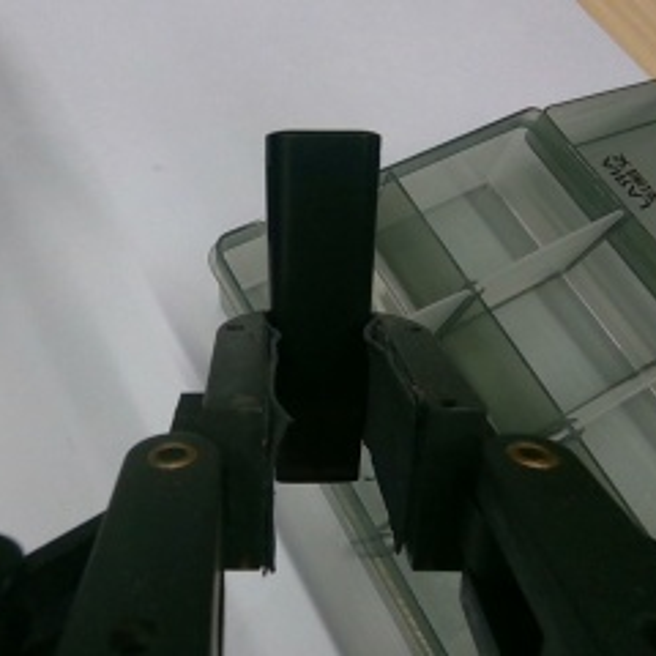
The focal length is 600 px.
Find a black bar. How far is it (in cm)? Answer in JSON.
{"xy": [321, 162], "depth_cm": 8.4}
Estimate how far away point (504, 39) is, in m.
0.281
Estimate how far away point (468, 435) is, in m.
0.073
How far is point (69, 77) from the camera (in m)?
0.252
